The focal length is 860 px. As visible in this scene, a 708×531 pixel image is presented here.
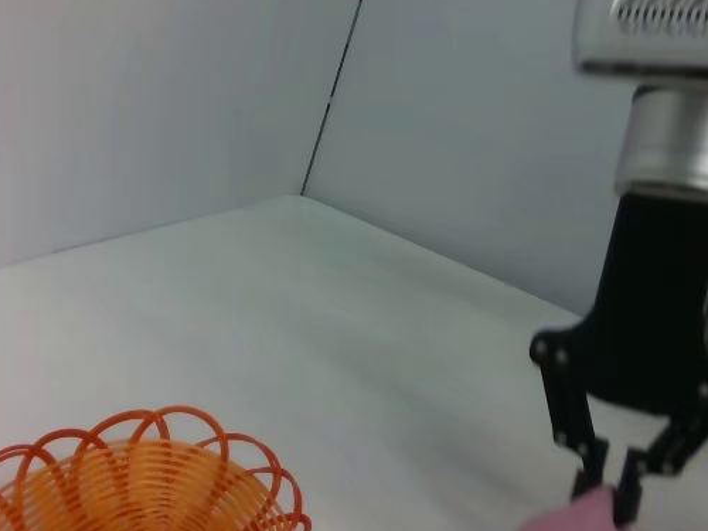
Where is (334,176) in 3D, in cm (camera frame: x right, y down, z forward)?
(-2.1, -10.0, 96.0)

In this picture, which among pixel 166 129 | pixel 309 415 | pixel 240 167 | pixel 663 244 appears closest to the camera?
pixel 663 244

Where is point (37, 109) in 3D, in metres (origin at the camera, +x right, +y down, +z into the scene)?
(-0.202, -0.100, 0.543)

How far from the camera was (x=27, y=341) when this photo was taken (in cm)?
50.3

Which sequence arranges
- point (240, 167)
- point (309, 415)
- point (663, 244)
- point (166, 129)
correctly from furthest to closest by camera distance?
point (240, 167) > point (166, 129) > point (309, 415) > point (663, 244)

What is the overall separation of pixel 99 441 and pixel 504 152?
1.951 feet

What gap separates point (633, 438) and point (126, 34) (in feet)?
1.520

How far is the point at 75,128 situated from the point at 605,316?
1.243 feet

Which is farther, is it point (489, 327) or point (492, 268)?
point (492, 268)

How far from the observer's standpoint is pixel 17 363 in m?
0.479

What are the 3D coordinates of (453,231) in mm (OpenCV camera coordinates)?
(106, -36, 920)

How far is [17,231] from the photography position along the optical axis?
0.573 metres

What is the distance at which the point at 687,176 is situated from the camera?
0.356 m

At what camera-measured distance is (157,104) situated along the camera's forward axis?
2.144ft

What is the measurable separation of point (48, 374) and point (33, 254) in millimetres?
148

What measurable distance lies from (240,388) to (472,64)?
1.572 feet

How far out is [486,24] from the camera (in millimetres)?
858

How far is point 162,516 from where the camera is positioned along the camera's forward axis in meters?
0.389

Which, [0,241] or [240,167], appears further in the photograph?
[240,167]

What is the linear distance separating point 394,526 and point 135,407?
0.508 feet

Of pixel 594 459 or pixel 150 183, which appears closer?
pixel 594 459

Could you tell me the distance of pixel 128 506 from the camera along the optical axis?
0.384 metres

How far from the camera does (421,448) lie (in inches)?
21.11
